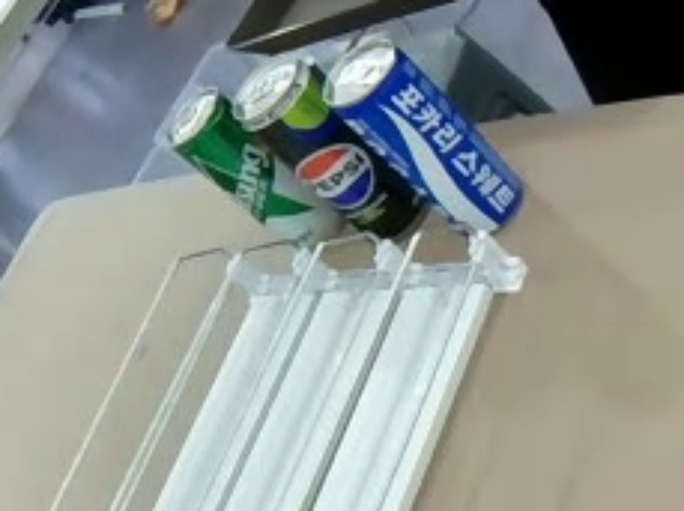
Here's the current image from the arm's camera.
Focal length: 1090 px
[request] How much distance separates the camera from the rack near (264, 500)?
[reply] 660 mm
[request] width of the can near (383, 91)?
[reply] 48 mm
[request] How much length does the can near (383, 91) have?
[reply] 138 mm
